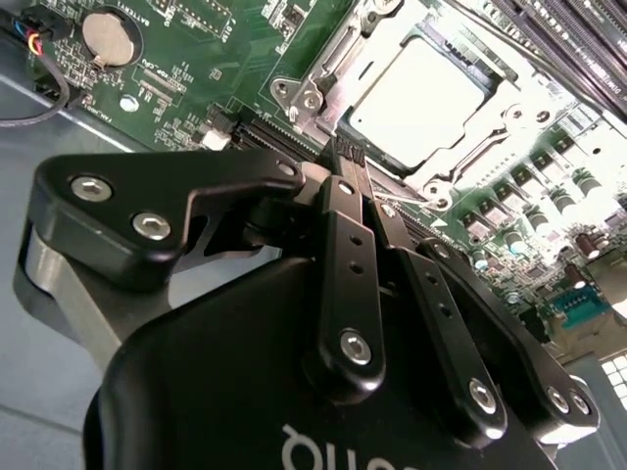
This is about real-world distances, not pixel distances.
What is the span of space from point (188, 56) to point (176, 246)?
0.385 ft

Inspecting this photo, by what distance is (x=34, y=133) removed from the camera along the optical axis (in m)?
0.158

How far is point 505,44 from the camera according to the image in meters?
0.145

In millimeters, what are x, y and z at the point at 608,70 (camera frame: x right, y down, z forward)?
(114, -62, 147)

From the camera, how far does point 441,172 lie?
180 millimetres

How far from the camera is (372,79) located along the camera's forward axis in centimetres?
15.2

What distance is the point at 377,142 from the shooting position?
0.552ft

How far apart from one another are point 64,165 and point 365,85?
11.5 cm

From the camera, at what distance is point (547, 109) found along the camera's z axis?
159 millimetres

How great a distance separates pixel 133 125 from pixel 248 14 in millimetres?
76

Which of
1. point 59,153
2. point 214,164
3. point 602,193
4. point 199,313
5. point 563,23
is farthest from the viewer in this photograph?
point 602,193

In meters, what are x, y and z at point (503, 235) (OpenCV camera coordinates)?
(0.101, 0.001, 0.204)

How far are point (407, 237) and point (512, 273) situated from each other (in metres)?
0.130

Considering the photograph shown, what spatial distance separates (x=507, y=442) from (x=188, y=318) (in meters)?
0.067

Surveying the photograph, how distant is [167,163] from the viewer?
0.299 ft

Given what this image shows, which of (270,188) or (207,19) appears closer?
(270,188)

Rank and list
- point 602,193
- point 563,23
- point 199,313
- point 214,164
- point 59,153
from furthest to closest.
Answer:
point 602,193, point 59,153, point 563,23, point 214,164, point 199,313

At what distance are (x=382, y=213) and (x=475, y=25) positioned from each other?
0.080m

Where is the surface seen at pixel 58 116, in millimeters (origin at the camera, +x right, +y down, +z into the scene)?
(-112, -52, 171)

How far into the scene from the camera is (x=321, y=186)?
12.5cm

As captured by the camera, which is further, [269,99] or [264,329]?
[269,99]

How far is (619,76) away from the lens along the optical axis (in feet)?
0.483

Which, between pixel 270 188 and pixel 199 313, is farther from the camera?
pixel 270 188
